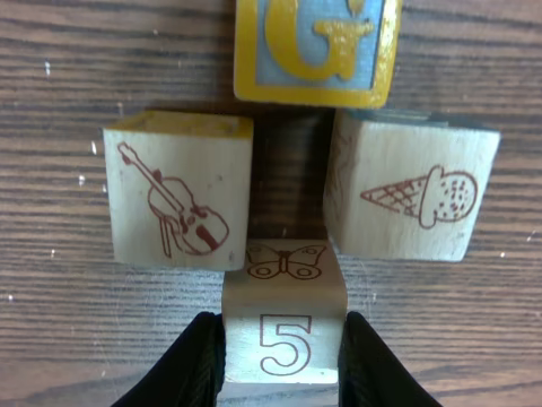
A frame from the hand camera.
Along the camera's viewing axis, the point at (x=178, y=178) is 7.6 cm out.
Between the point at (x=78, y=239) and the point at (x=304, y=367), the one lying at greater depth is the point at (x=78, y=239).
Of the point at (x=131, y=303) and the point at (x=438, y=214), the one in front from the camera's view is the point at (x=438, y=214).
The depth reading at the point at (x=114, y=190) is 7.7 cm.
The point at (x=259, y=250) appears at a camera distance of 10.6 cm.
